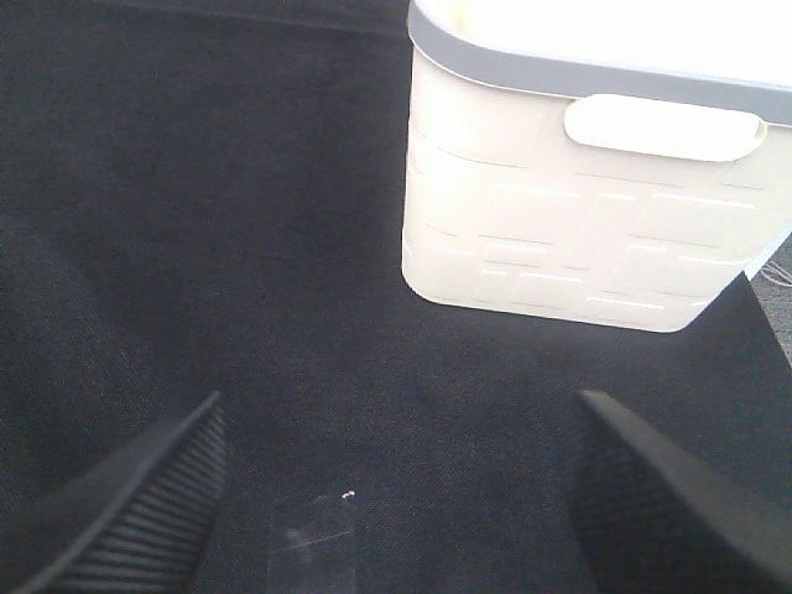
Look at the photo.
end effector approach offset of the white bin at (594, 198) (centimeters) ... 22.5
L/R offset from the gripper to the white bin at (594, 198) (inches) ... right: 4.4
